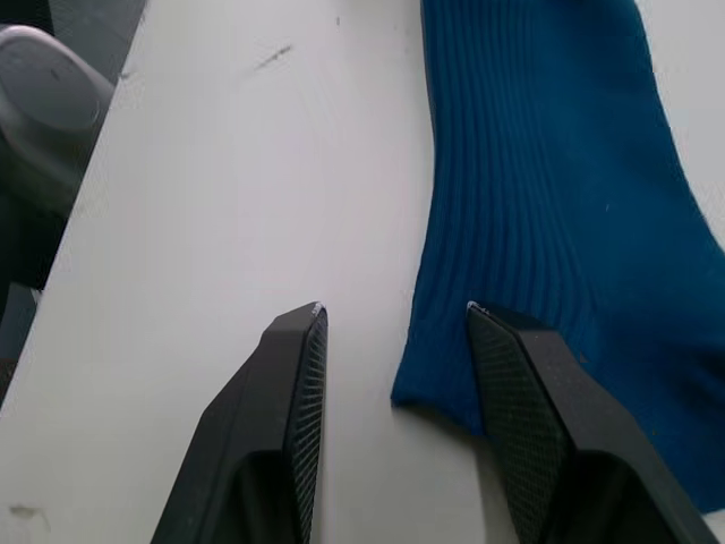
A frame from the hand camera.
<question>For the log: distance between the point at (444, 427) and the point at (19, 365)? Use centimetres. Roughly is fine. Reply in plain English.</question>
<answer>Measured in 3D, the distance from the point at (444, 427) to the point at (19, 365) is 9 cm.</answer>
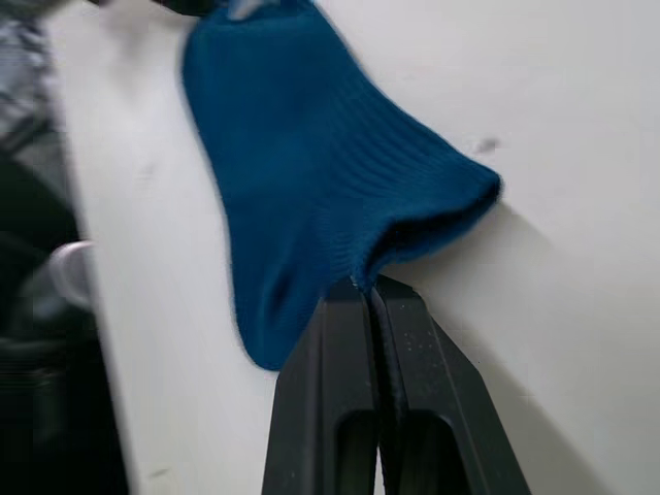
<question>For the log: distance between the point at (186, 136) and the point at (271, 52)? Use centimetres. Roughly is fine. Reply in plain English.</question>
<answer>Measured in 3D, the distance from the point at (186, 136) to the point at (271, 52) is 6 cm.</answer>
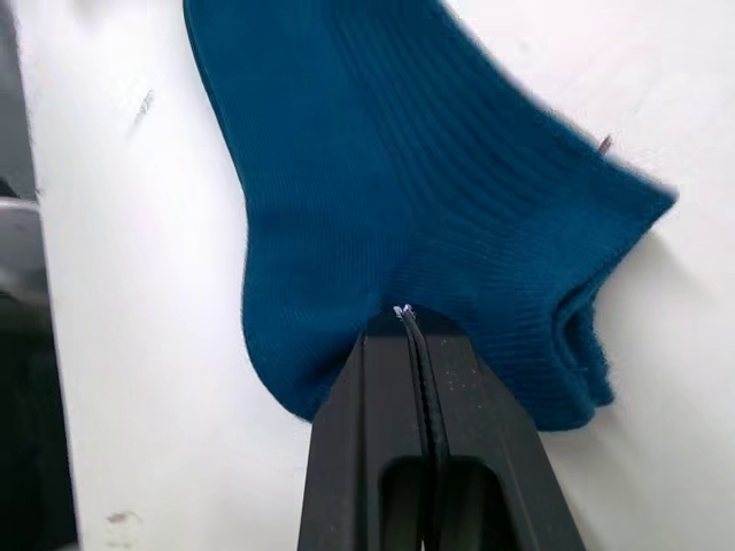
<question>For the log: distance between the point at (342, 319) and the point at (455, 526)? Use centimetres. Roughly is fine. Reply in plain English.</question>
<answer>Measured in 3D, the distance from the point at (342, 319) to the point at (455, 526) is 5 cm.</answer>
